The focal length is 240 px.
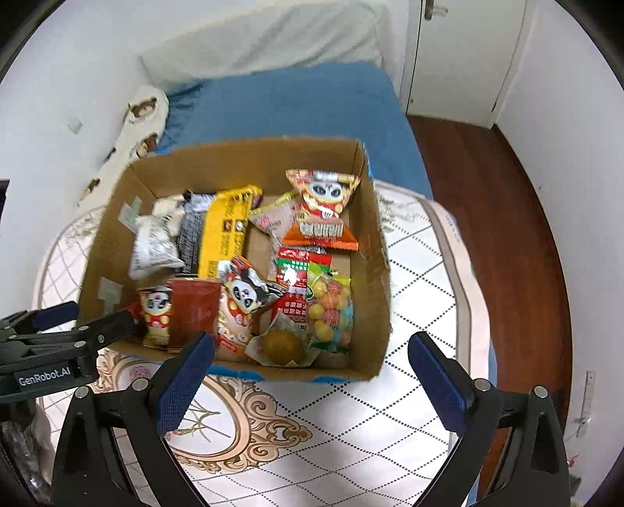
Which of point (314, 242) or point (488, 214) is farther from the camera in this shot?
point (488, 214)

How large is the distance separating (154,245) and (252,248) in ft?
0.44

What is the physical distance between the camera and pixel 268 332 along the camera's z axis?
0.824ft

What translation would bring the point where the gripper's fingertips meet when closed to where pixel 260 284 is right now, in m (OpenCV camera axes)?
(-0.056, -0.015, 0.129)

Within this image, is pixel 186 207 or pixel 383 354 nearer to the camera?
pixel 383 354

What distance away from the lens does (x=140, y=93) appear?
35.72 inches

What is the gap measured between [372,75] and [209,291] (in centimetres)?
139.5

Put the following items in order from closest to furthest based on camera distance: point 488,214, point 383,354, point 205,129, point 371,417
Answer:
1. point 383,354
2. point 371,417
3. point 205,129
4. point 488,214

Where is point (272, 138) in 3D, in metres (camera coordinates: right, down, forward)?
(-0.046, -0.151, 0.257)

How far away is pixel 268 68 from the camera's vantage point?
1.11 metres

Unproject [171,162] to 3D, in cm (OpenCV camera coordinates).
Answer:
(-19.5, -14.2, 27.3)

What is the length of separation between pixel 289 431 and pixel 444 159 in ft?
5.56

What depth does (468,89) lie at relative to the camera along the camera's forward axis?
3.814 feet

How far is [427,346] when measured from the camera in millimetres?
94

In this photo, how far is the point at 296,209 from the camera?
29.4 cm

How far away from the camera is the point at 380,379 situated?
257mm

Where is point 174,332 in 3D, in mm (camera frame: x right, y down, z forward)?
(-158, 79, 241)

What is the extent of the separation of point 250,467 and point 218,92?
1.59 metres

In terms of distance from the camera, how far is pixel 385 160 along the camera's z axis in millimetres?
785

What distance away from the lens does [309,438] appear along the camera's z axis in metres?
0.24

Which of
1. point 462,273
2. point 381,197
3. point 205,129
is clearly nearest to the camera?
point 462,273

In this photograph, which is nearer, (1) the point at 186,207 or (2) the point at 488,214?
(1) the point at 186,207

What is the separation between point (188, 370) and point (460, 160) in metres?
1.81

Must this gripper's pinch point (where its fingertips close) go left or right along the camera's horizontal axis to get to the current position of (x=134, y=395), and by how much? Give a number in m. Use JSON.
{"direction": "left", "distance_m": 0.062}

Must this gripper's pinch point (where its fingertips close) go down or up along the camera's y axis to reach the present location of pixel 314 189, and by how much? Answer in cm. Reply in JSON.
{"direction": "up", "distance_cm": 11.9}

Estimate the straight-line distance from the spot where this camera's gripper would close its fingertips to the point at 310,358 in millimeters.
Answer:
138

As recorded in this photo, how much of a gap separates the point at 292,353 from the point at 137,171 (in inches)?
13.47
